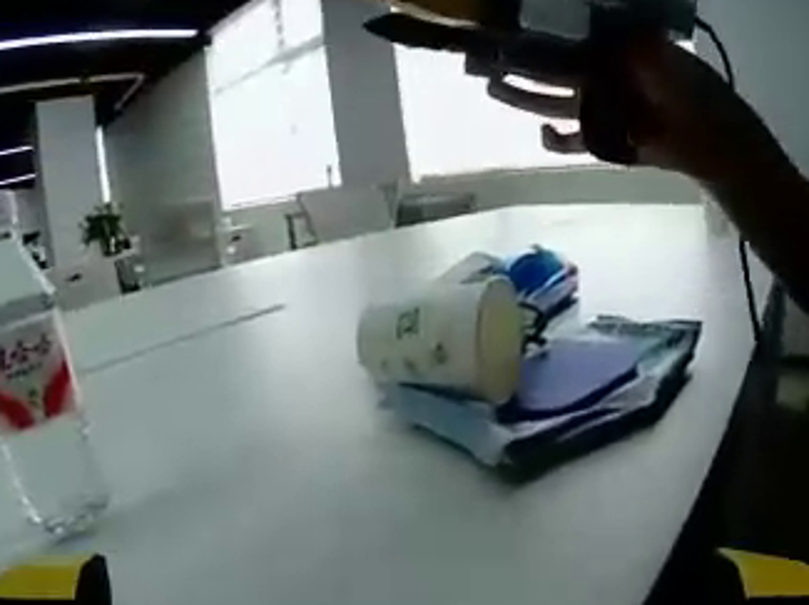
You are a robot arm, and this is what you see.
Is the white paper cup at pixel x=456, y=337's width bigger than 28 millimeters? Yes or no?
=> Yes.
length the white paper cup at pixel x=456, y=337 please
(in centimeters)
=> Approx. 10.2 centimeters.
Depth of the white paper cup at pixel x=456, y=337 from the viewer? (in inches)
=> Approx. 10.8 inches.
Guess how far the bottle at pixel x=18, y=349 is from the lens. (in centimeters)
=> Approx. 19.2 centimeters.
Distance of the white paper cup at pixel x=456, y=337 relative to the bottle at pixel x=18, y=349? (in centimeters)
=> Approx. 22.2 centimeters.
